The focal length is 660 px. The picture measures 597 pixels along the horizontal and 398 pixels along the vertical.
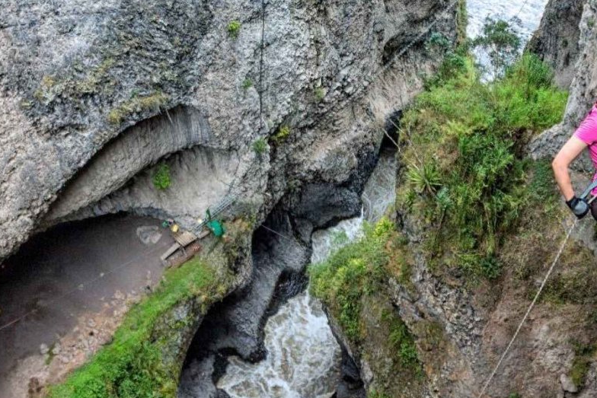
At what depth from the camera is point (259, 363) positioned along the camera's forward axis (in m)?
16.5

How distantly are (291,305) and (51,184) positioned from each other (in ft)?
22.6

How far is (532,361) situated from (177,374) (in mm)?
7959

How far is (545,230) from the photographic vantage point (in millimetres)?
9650

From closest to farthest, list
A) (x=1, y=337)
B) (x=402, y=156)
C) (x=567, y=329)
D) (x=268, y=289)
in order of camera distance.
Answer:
(x=567, y=329)
(x=402, y=156)
(x=1, y=337)
(x=268, y=289)

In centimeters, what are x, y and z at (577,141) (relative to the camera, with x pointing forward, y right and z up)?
(556, 240, 50)

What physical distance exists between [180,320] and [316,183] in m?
5.36

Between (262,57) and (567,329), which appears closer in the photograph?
(567,329)

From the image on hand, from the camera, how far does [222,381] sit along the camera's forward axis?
16.2 m

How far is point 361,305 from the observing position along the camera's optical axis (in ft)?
41.7

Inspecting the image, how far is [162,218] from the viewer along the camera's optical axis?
1612 centimetres

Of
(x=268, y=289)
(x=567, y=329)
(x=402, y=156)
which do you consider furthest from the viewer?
(x=268, y=289)

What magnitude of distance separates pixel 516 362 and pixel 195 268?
8162 millimetres

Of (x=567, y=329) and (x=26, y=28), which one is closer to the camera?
(x=567, y=329)

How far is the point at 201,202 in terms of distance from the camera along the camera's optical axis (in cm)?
1592

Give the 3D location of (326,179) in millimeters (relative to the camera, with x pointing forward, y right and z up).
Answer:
(17772, 769, 478)

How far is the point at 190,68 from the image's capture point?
14.7 metres

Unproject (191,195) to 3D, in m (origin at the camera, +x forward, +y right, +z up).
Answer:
(15.99, -2.50, 0.05)

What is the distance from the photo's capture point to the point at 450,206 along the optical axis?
34.3ft

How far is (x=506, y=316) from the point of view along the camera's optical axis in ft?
32.6

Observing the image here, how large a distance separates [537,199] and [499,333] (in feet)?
7.08

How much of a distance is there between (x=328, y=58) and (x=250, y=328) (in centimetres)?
690

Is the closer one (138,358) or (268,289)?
(138,358)
